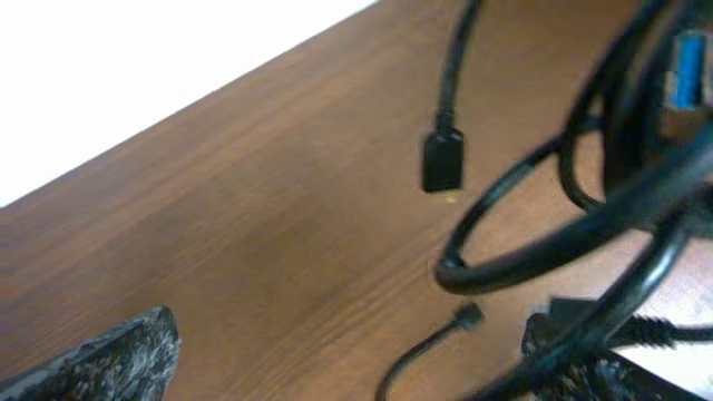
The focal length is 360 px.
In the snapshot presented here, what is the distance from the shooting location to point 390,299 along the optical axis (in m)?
0.38

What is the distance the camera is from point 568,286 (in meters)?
0.37

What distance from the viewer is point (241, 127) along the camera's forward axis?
0.52m

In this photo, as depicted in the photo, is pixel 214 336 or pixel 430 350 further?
pixel 214 336

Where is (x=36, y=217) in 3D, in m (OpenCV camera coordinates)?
(-0.421, 0.022, 0.470)

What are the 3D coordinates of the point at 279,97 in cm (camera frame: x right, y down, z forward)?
(-11.7, -15.5, 54.2)

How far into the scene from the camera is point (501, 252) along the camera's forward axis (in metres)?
0.39

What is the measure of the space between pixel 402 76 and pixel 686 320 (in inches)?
17.20

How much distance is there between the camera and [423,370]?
1.115 feet

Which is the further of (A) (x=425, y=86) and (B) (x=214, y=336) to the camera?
(A) (x=425, y=86)

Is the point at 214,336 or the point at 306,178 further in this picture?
the point at 306,178

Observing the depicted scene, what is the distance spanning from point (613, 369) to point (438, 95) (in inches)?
19.31

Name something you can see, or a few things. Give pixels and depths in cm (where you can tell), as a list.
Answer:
- smaller plug (469, 316): 35.8 cm
- loose plug (442, 162)

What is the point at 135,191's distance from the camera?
477 millimetres

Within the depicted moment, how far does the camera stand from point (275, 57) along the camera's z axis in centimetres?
58.9

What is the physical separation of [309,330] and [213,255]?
0.479ft

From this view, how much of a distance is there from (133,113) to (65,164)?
0.378 ft

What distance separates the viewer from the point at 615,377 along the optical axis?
0.07 meters
